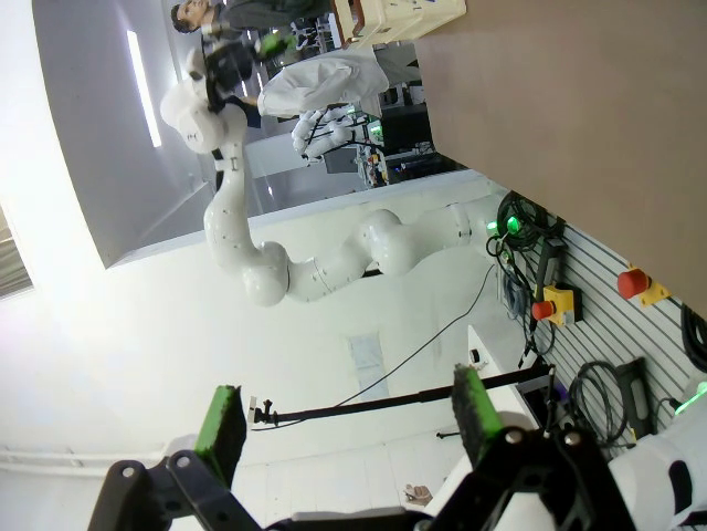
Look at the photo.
From the camera, how far is point (492,329)? (Unit: cm) Just the number. 130
In three-dimensional space, how far apart are point (475,264) and point (44,464)? (Unit: cm) Just the number. 427
I'd like to know the distance between point (415,467) and point (169,277). (Unit: cm) Just the number. 206
